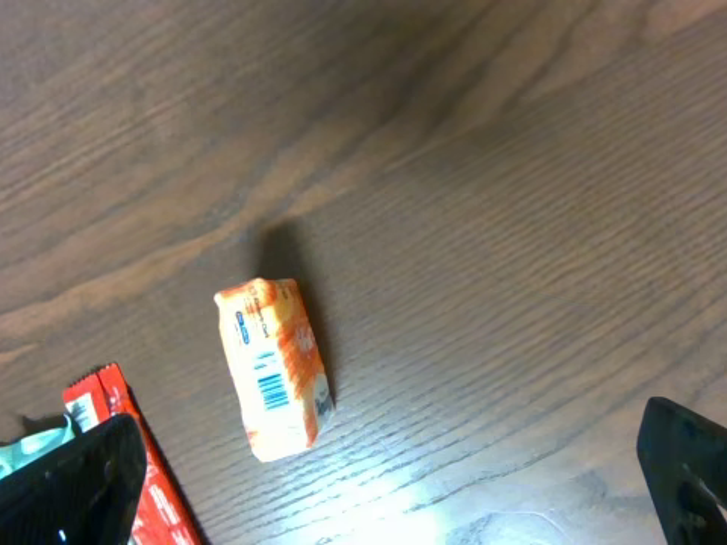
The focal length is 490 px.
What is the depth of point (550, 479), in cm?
24.4
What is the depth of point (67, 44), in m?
0.271
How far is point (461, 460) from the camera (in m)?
0.248
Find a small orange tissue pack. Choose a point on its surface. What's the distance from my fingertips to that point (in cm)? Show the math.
Where the fingertips would meet: at (379, 450), depth ≈ 9.5 cm
Small orange tissue pack: at (274, 362), depth ≈ 20.4 cm
Ahead = object depth − fingertip depth = 20.4 − 9.5 = 10.9 cm
Right of the fingertips ≈ -4.3 cm
Down from the fingertips ≈ 0.3 cm
Total distance = √(ahead² + right² + down²) = √(10.9² + (-4.3)² + 0.3²) = 11.7 cm
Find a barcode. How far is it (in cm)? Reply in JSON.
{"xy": [79, 407], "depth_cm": 26.3}
